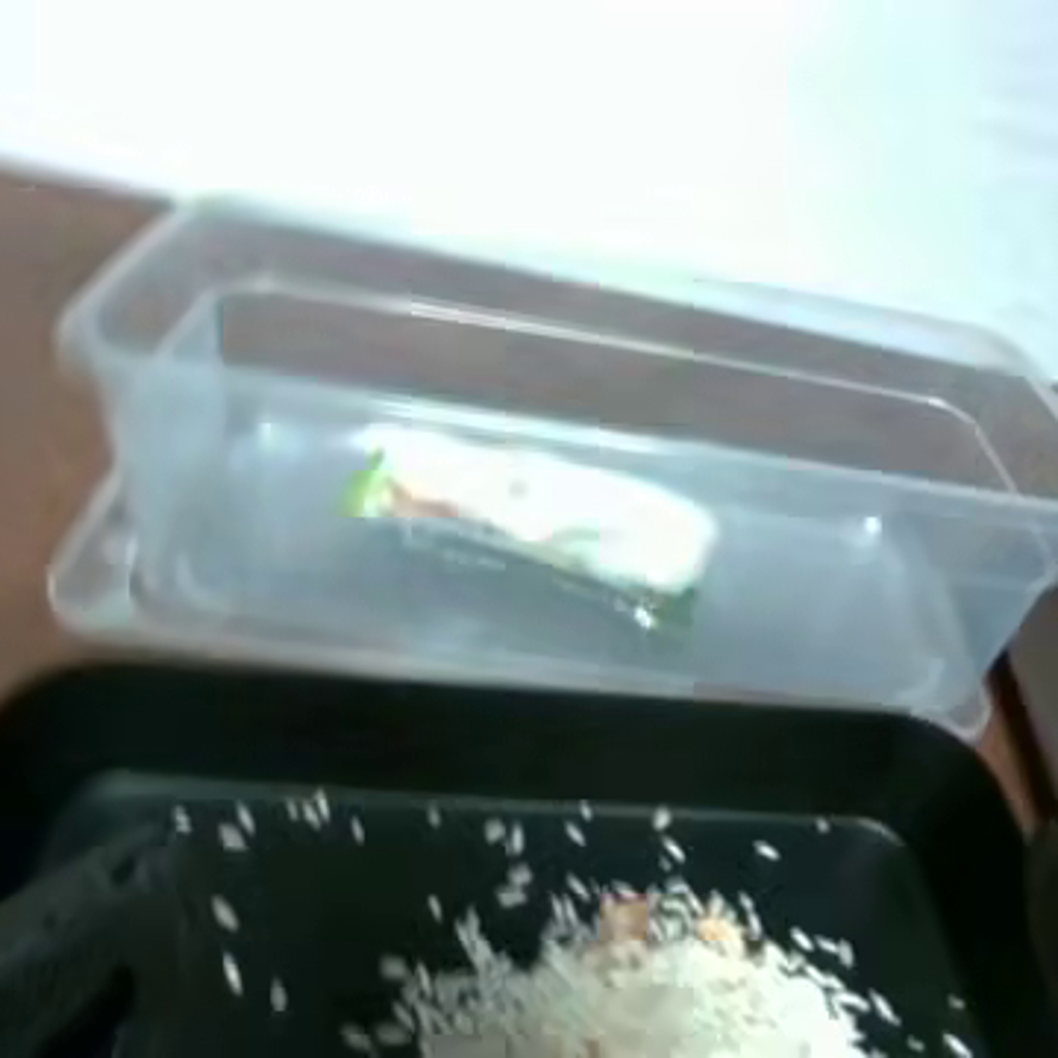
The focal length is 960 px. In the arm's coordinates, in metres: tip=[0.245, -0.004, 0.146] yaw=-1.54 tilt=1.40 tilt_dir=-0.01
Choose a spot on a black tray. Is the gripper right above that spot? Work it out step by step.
Black tray: at (119, 739)
Where the gripper would land: below the picture
Offset right in the picture ≈ -0.103 m
Offset up in the picture ≈ 0.115 m
Picture right, in the arm's axes = (cos(yaw), sin(yaw)) = (cos(-1.54), sin(-1.54)) = (0.031, -1.000)
Picture up, in the arm's axes = (-sin(yaw), cos(yaw)) = (1.000, 0.031)
Move = offset right * picture right + offset up * picture up = -0.103 * (0.031, -1.000) + 0.115 * (1.000, 0.031) = (0.112, 0.107) m
New position = tip + move = (0.245, -0.004) + (0.112, 0.107) = (0.357, 0.103) m
Distance to move = sqrt(0.112^2 + 0.107^2) = 0.155 m
Lined up (within 0.02 m)? 0.155 >= 0.02, so no
